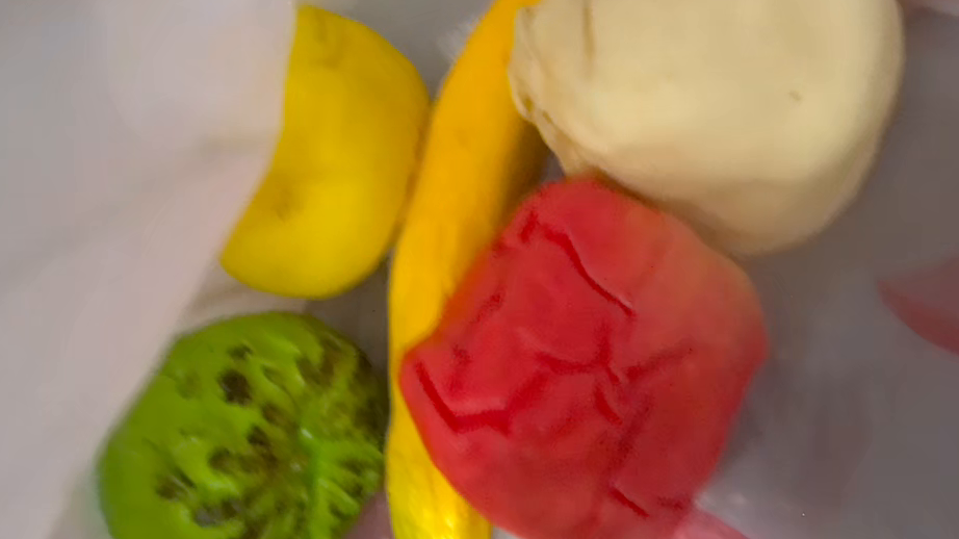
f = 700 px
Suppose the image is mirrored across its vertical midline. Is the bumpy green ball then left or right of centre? Right.
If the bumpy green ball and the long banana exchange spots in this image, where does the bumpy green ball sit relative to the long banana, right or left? Right.
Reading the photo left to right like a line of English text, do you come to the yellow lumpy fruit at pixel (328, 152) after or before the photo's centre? Before.
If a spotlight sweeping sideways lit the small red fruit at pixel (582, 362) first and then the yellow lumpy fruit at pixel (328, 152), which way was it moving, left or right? Left.
